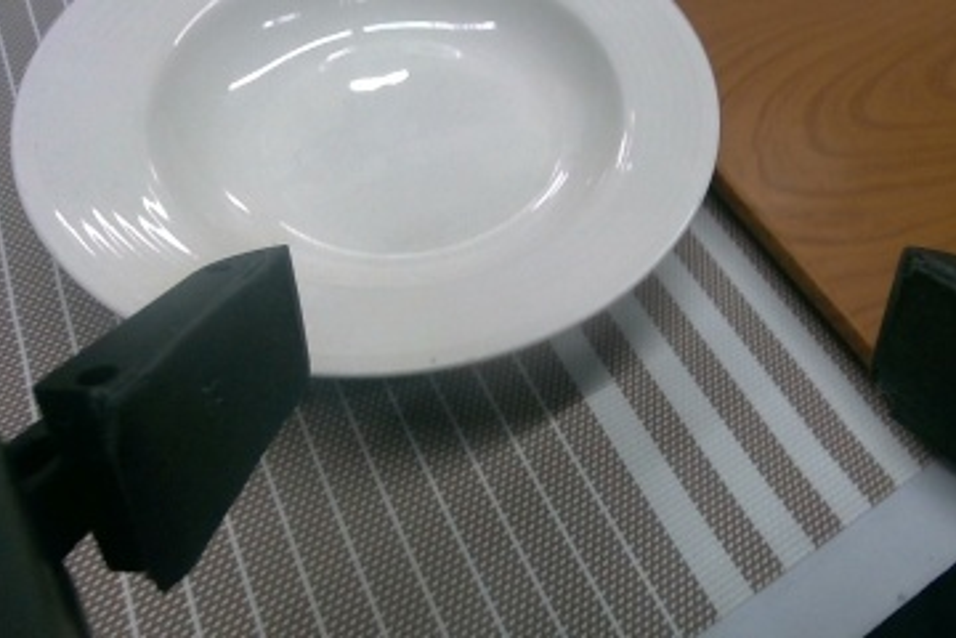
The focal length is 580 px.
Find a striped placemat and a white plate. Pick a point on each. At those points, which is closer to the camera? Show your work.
Striped placemat: pixel (521, 506), depth ≈ 15.8 cm
White plate: pixel (367, 160), depth ≈ 20.1 cm
Compare the depths: 15.8 < 20.1
Closer: striped placemat
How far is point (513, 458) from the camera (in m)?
0.164
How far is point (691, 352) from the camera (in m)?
0.184
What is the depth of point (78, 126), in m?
0.168
